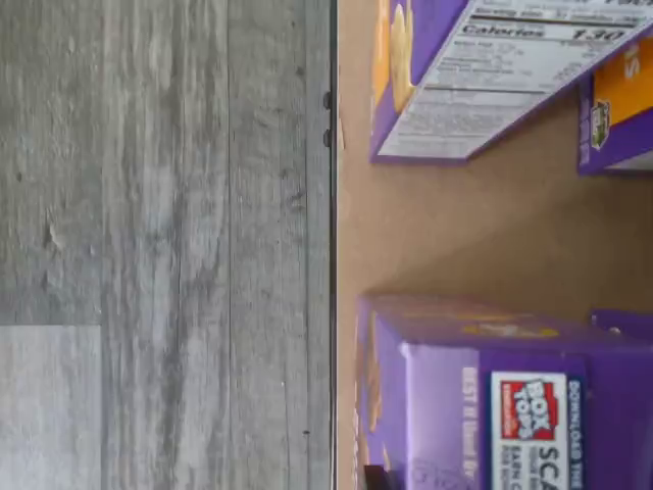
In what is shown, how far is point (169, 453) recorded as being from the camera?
0.370 m

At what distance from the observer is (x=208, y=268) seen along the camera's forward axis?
1.226 ft

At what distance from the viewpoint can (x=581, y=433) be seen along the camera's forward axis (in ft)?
0.378

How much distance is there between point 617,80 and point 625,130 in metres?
0.023

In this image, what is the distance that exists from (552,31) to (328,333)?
0.263 meters

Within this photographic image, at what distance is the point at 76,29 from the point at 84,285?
154 millimetres

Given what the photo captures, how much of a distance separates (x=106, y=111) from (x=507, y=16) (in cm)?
29.9

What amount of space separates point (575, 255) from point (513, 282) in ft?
0.111

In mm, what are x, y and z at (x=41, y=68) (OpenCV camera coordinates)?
(-176, -112, 371)

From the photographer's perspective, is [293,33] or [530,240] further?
[293,33]

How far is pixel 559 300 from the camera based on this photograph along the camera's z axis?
0.310 metres

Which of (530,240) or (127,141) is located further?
(127,141)

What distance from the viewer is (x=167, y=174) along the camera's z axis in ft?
1.225

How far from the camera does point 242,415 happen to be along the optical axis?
1.223 ft

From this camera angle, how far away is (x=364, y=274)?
310 millimetres

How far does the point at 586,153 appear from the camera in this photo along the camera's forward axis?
0.302 m

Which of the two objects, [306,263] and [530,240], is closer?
[530,240]

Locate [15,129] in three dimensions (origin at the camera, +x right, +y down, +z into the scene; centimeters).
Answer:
(-19.1, -7.6, 37.0)

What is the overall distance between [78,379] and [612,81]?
32.8 centimetres

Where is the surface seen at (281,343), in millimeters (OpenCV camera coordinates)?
(-33, 53, 375)

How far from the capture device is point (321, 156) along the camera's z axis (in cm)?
37.9
